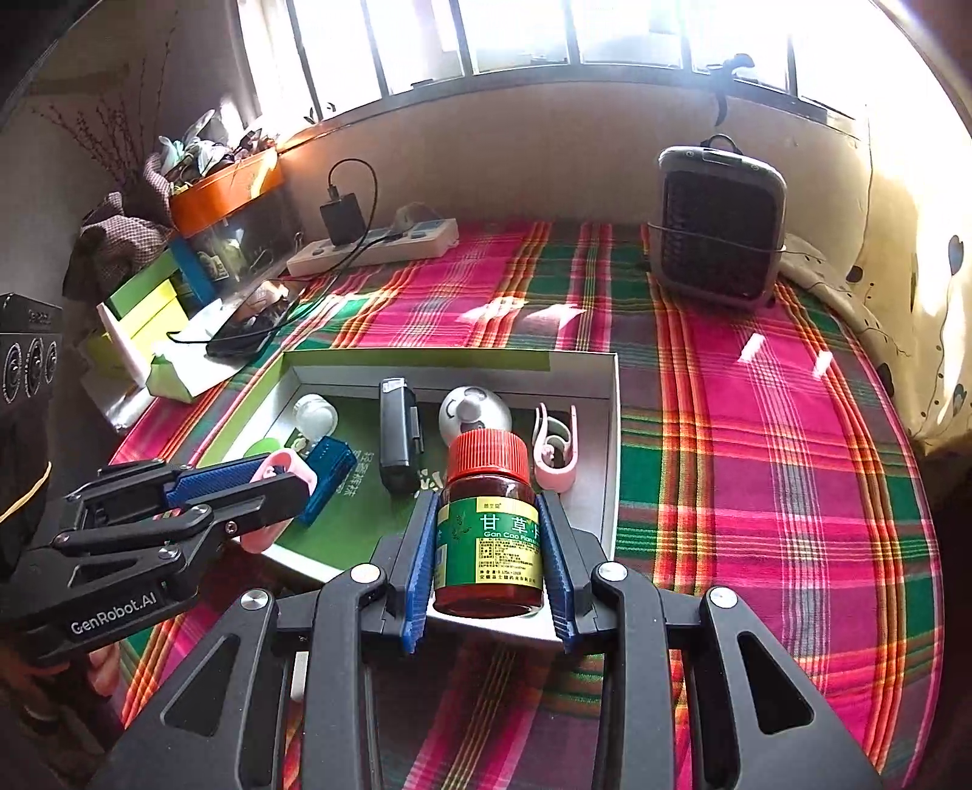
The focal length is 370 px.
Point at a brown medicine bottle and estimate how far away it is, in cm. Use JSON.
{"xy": [487, 538], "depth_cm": 9.5}
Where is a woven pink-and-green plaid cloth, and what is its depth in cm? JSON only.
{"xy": [771, 476], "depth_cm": 16.1}
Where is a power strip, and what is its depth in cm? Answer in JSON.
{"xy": [433, 237], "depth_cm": 40.5}
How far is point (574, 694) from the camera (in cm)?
11.4
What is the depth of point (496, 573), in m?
0.089
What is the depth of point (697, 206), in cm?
22.3
